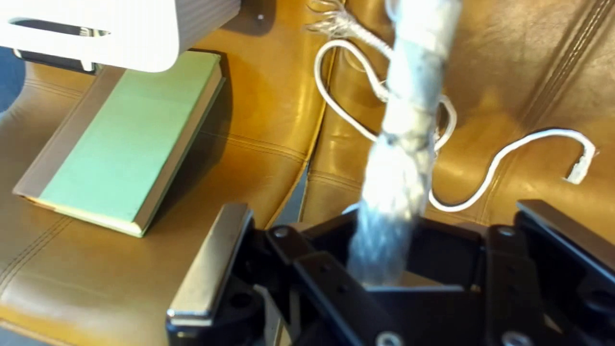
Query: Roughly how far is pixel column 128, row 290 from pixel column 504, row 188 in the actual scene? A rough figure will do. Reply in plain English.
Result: Straight line: 40 cm.
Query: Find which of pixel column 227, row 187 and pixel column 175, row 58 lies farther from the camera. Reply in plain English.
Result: Pixel column 227, row 187, I'd say.
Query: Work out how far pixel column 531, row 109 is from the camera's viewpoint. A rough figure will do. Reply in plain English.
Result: Close to 36 cm.
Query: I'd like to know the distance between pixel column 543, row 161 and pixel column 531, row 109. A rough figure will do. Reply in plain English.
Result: About 6 cm apart.
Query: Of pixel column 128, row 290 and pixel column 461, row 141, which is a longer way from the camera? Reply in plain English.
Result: Pixel column 461, row 141, I'd say.
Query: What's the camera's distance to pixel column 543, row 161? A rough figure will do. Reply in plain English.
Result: That's 38 cm.
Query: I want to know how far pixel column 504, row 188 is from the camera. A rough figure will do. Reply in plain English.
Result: It's 41 cm away.
